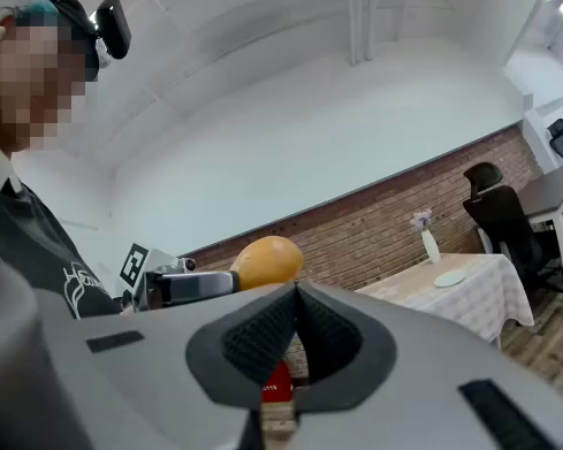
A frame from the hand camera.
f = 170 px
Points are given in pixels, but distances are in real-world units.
Q: distance between point (390, 264) and point (394, 146)?
0.96 m
Q: distance between point (191, 289) and point (188, 127)?
2.38 m
Q: distance between point (174, 184) and point (293, 112)?
1.51 m
Does point (394, 146) lie farther from the camera than point (191, 289)?
yep
Estimate the distance from the camera to point (293, 112).
1.47 m
Point (188, 127): less than 1 m from camera?
nope
